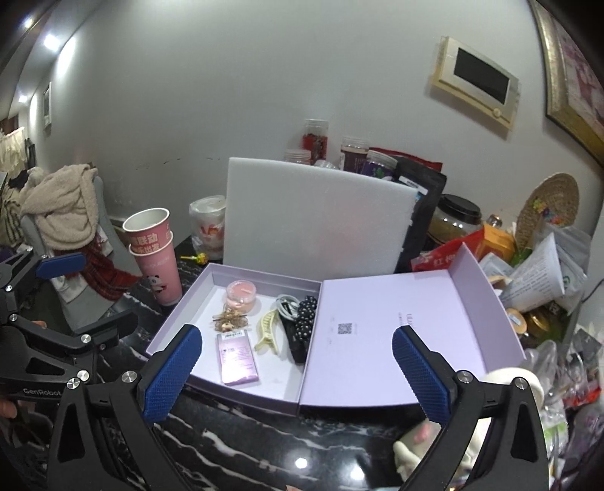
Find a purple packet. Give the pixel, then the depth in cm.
x=239, y=355, 31.5 cm

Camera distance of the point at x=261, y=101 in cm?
49.4 cm

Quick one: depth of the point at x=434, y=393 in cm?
6.5 cm

